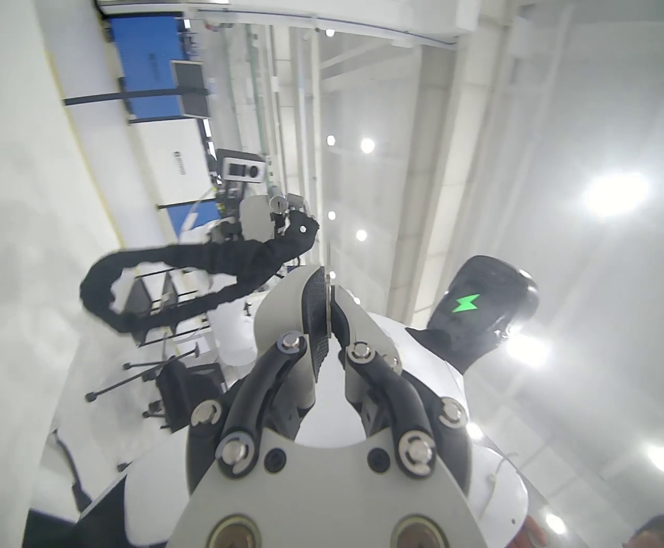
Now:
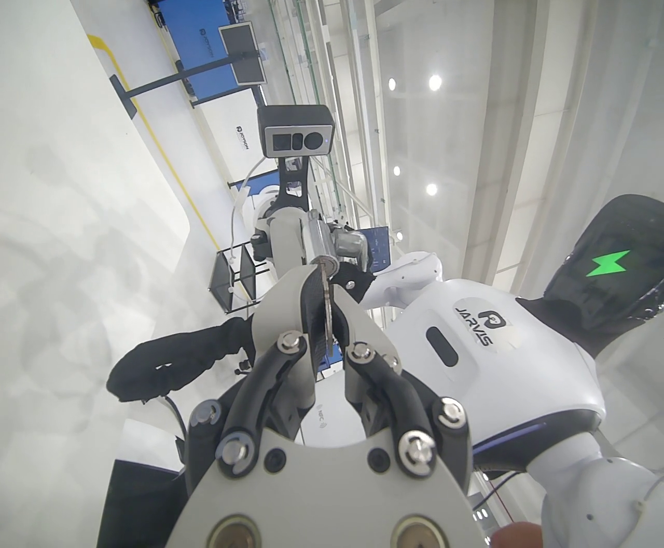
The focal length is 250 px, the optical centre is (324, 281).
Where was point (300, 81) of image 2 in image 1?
[245, 121]
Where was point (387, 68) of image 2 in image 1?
[327, 126]
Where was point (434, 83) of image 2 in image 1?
[367, 146]
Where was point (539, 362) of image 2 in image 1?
[415, 375]
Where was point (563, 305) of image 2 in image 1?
[439, 333]
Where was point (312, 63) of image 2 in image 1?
[259, 106]
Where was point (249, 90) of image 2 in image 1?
[192, 120]
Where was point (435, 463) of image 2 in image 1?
on the gripper
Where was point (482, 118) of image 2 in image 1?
[401, 181]
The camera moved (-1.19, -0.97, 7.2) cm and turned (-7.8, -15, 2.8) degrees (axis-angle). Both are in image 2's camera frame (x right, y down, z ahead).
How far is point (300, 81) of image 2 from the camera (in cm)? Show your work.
In image 1: (245, 121)
Lens distortion: too large to triangulate
Depth by eye: about 386.6 cm
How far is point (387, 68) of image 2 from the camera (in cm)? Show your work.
In image 1: (327, 126)
Lens distortion: too large to triangulate
Depth by eye: about 351.8 cm
